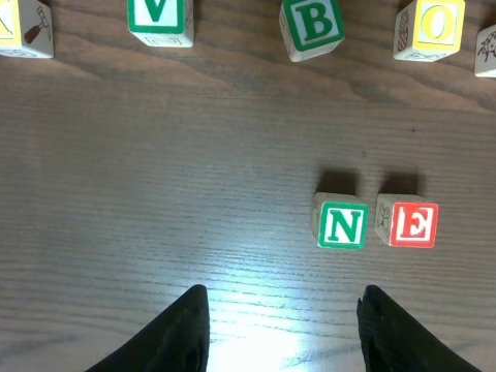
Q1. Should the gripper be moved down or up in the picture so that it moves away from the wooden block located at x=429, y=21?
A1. down

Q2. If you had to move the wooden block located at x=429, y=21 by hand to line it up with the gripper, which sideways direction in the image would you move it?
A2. left

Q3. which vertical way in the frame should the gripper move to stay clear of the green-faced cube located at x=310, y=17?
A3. down

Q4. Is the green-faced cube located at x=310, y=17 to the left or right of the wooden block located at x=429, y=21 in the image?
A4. left

